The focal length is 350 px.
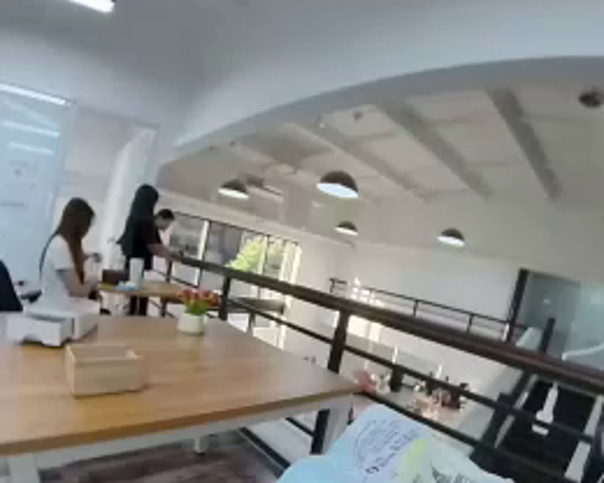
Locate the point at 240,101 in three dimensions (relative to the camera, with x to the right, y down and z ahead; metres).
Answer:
(-0.554, -1.230, 3.201)

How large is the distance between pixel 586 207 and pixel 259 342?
20.911 ft

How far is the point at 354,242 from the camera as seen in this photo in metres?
8.54

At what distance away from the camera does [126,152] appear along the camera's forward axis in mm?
4208

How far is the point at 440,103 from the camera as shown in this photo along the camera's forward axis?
15.212 feet

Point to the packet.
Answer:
(391, 477)

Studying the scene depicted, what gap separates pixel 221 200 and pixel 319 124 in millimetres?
2697

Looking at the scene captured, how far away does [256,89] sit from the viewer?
3009 millimetres

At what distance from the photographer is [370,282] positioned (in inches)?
317.33

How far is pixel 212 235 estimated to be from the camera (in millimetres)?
7834

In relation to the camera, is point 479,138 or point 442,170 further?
point 442,170

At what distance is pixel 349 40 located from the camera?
2217 mm

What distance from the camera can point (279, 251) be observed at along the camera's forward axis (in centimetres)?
798.9

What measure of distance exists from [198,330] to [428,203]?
673.7 cm

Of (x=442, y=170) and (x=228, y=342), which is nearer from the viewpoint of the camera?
(x=228, y=342)

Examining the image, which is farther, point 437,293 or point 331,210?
point 331,210

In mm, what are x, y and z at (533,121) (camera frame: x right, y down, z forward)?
(2931, -1785, 4122)

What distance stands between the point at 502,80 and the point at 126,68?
13.116 feet

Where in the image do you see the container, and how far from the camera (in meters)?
(105, 368), 0.739 meters
